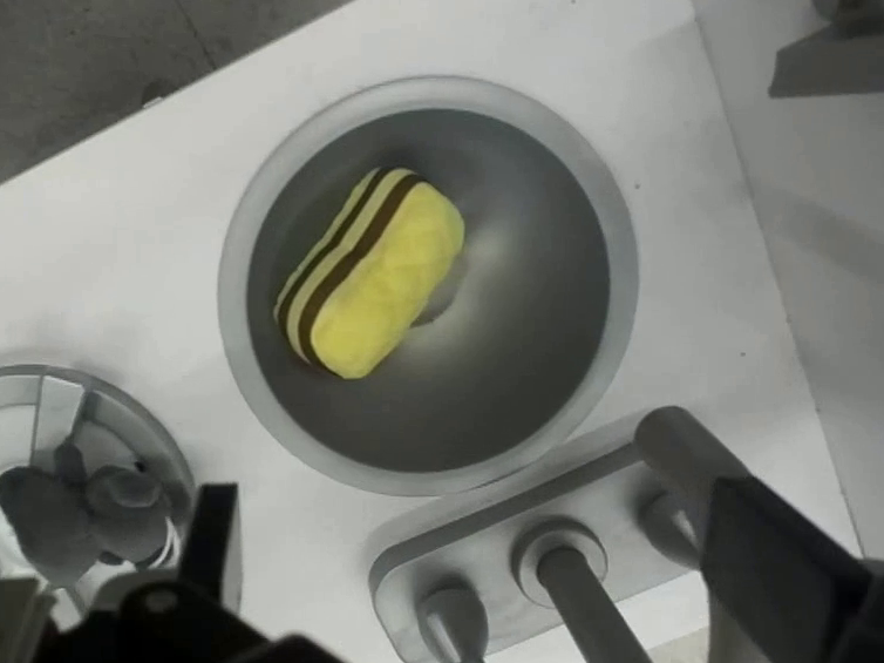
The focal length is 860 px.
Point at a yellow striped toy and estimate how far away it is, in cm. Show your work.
Position in the image: (382, 277)
Opposite edges: (306, 361), (434, 186)
Span in pixels = sqrt((434 - 306)^2 + (361 - 186)^2) = 217 px
Real span ≈ 8.7 cm
Distance from the camera = focal length * real span / span in pixels = 860 * 8.7 / 217 = 34.5 cm
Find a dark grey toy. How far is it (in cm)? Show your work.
Position in the image: (77, 521)
Opposite edges: (20, 547), (156, 480)
Span in pixels = sqrt((156 - 20)^2 + (547 - 480)^2) = 152 px
Real span ≈ 5.6 cm
Distance from the camera = focal length * real span / span in pixels = 860 * 5.6 / 152 = 31.7 cm
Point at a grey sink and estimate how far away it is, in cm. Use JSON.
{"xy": [610, 277], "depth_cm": 35.1}
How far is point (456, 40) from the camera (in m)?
0.325
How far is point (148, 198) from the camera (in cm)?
34.1
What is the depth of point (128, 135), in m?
0.333
